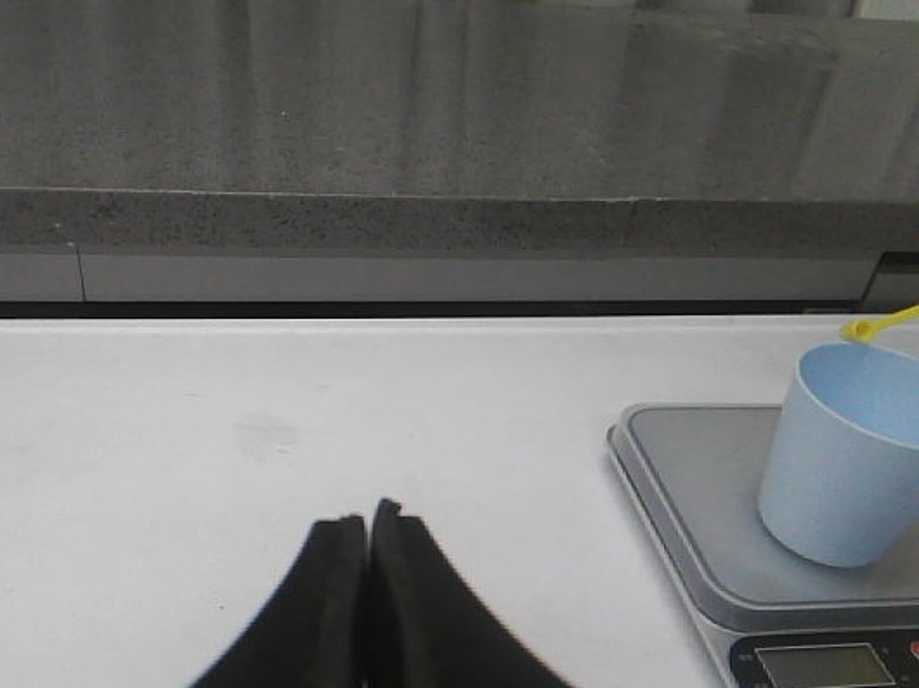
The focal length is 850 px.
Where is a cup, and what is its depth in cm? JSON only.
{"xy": [840, 486], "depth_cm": 36.2}
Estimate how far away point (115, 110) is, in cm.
61.6
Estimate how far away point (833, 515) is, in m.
0.37
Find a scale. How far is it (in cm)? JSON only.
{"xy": [812, 645], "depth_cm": 37.7}
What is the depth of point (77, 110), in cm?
61.0
